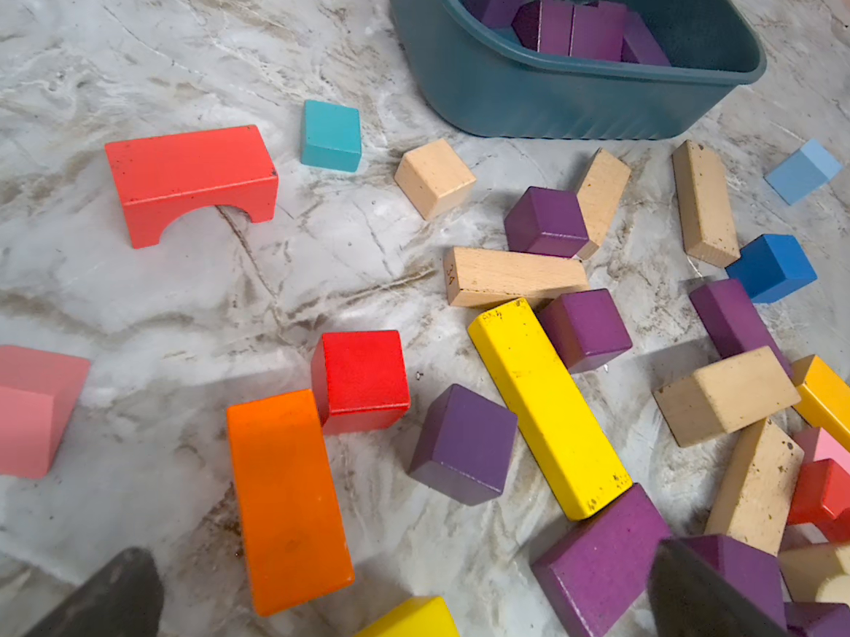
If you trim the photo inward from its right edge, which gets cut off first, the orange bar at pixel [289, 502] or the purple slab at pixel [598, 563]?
the purple slab
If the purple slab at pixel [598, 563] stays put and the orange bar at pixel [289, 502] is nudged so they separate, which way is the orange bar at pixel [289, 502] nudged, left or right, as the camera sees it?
left
